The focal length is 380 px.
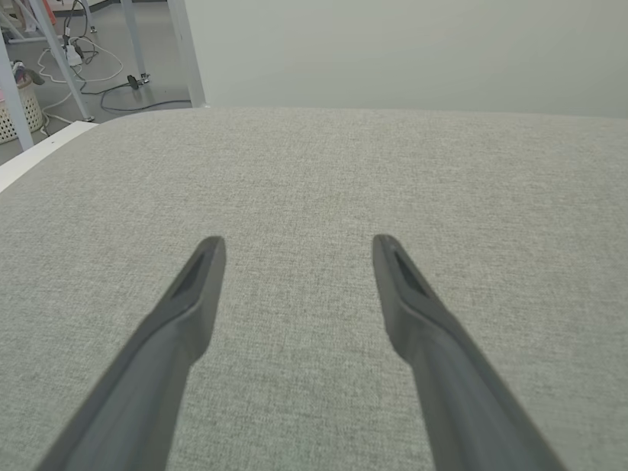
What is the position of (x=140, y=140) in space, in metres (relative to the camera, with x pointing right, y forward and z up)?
(-0.160, 0.327, 0.088)

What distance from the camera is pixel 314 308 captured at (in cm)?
18.1

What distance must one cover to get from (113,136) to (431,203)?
29.5 centimetres

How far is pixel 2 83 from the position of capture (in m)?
0.794

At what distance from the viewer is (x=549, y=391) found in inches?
5.99

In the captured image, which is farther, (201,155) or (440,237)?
(201,155)

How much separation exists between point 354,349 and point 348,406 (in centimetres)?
2.5

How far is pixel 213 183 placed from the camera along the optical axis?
259 millimetres

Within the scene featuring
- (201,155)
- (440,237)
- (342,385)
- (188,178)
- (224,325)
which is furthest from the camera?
(201,155)

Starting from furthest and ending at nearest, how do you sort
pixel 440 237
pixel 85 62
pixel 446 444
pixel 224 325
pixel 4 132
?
1. pixel 85 62
2. pixel 4 132
3. pixel 440 237
4. pixel 224 325
5. pixel 446 444

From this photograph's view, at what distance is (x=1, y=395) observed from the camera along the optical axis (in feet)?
0.502

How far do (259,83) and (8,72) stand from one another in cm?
66.9

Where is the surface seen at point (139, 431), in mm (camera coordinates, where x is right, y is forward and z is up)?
(-28, 58, -32)

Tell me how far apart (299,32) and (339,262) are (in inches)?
18.21

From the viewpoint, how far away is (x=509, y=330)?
171 millimetres

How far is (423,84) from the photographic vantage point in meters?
0.560

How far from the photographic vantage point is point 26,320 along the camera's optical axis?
0.182 metres

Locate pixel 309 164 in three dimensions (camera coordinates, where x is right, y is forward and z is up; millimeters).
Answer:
(-4, 272, 53)

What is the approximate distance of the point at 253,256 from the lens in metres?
0.206

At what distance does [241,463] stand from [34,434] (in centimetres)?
8.7

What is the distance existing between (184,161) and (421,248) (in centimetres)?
19.1

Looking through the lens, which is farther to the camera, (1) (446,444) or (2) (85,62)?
(2) (85,62)
